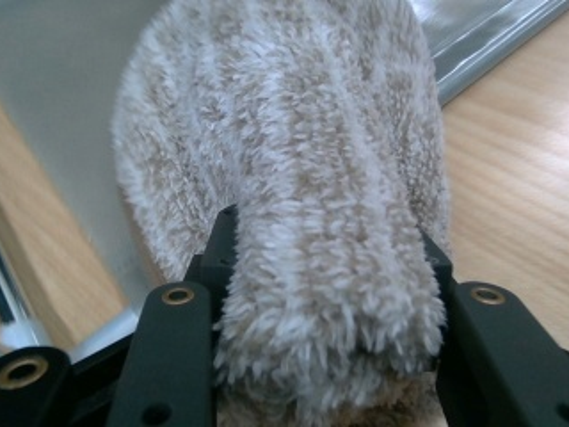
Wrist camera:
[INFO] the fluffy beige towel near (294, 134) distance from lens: 0.09 m.
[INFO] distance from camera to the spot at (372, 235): 0.08 m.
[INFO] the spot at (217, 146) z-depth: 0.10 m.
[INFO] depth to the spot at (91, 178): 0.15 m.
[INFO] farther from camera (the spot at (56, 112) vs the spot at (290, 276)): The spot at (56, 112).
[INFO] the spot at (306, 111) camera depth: 0.09 m.
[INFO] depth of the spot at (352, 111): 0.09 m.
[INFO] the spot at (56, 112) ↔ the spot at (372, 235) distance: 0.17 m.
